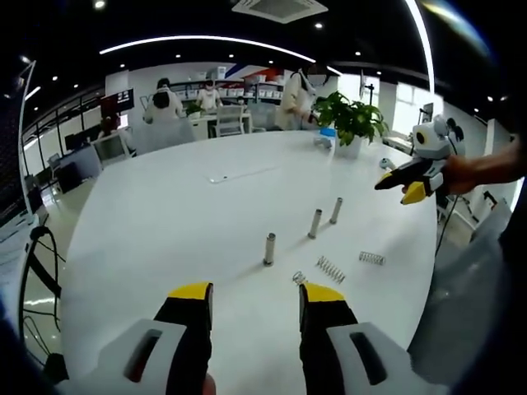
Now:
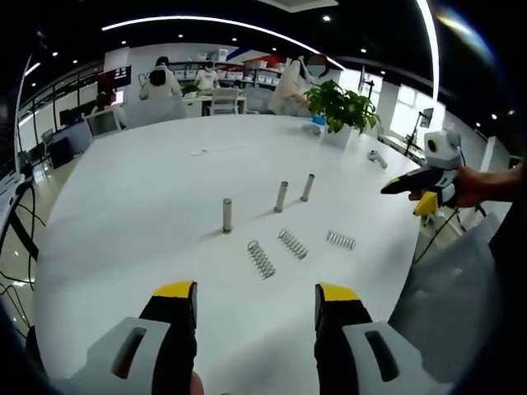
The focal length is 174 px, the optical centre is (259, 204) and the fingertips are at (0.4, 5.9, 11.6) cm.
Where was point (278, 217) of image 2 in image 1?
[313, 244]
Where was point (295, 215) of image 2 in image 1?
[328, 239]
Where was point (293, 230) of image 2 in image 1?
[329, 255]
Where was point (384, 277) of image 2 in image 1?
[410, 287]
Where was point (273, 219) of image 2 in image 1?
[309, 246]
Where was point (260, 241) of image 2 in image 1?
[303, 271]
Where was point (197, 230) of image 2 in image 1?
[232, 264]
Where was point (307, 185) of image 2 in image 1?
[336, 208]
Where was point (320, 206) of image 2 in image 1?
[349, 228]
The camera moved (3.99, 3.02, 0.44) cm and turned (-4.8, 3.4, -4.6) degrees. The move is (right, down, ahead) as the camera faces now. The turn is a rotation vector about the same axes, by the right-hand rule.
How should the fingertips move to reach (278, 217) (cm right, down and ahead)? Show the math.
Same point in image 1: (313, 244)
Lens distortion: too large to triangulate
Depth by eye ≈ 30.1 cm
Right of the camera = (x - centre x) * depth / focal length = (278 - 259) * 30.1 / 174 = 3.3 cm
Down from the camera = (y - centre y) * depth / focal length = (217 - 204) * 30.1 / 174 = 2.2 cm
From the fingertips = (right, down, depth) - fingertips = (3.3, 2.2, 30.1) - (0.4, 5.9, 11.6) = (2.9, -3.7, 18.5) cm
Between the fingers? no
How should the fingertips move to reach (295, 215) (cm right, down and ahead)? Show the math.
Same point in image 1: (328, 239)
Lens distortion: too large to triangulate
Depth by eye ≈ 31.1 cm
Right of the camera ≈ 6.6 cm
Down from the camera ≈ 1.9 cm
From the fingertips = (right, down, depth) - fingertips = (6.6, 1.9, 31.1) - (0.4, 5.9, 11.6) = (6.2, -4.0, 19.5) cm
Between the fingers? no
